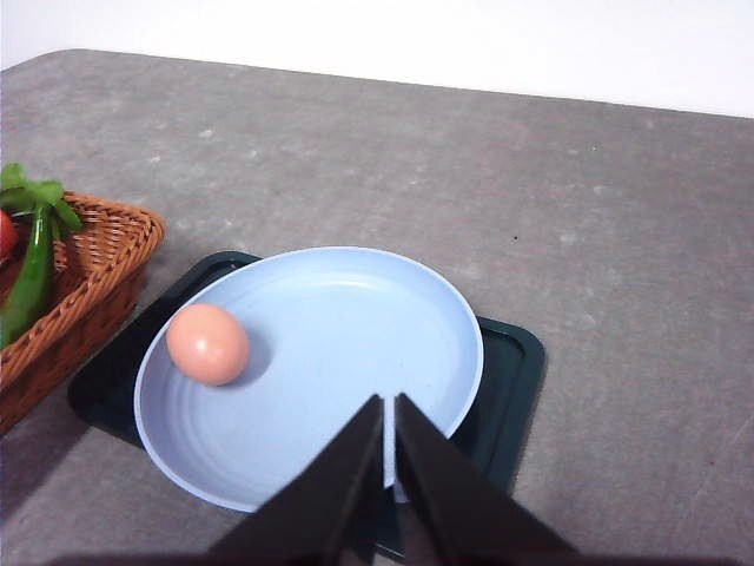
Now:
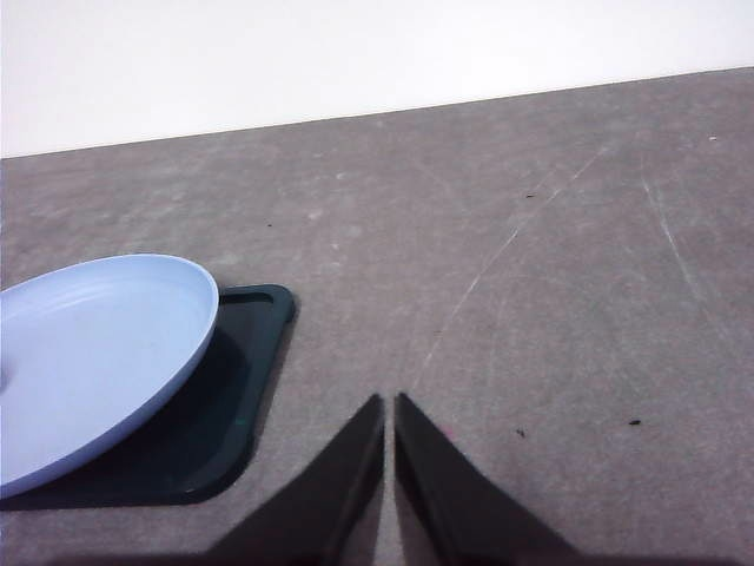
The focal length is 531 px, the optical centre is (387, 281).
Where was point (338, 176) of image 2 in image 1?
[596, 189]
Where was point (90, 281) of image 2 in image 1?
[347, 267]
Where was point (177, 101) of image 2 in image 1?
[432, 49]
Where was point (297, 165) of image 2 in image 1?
[548, 160]
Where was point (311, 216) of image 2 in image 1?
[563, 239]
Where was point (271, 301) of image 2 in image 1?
[522, 352]
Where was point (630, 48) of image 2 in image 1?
out of view
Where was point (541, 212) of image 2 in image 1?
out of view
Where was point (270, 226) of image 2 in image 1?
[517, 240]
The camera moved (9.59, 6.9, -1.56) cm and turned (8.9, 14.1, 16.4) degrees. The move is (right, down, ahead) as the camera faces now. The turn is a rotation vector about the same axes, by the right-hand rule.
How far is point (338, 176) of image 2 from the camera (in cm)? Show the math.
Match in image 1: (596, 189)
Lens distortion: small
Without the rotation = (596, 189) rotated by (-8.9, -14.1, -16.4) degrees = (435, 241)
Parallax in x = 435 - 338 = 97 px
Pixels from centre = 435 - 387 = 48 px
Depth = (focal length · move right - pixels from centre · move ahead) / parallax = (531 · 9.59 - 48 · (-1.56)) / 97 = (5092.29 - (-74.88)) / 97 = 5167.17 / 97 = 53.3 cm
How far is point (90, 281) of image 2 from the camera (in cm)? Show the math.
Match in image 1: (347, 267)
Lens distortion: small
Without the rotation = (347, 267) rotated by (-8.9, -14.1, -16.4) degrees = (220, 383)
Parallax in x = 220 - 90 = 130 px
Pixels from centre = 220 - 387 = -167 px
Depth = (focal length · move right - pixels from centre · move ahead) / parallax = (531 · 9.59 - (-167) · (-1.56)) / 130 = (5092.29 - 260.52) / 130 = 4831.77 / 130 = 37.2 cm
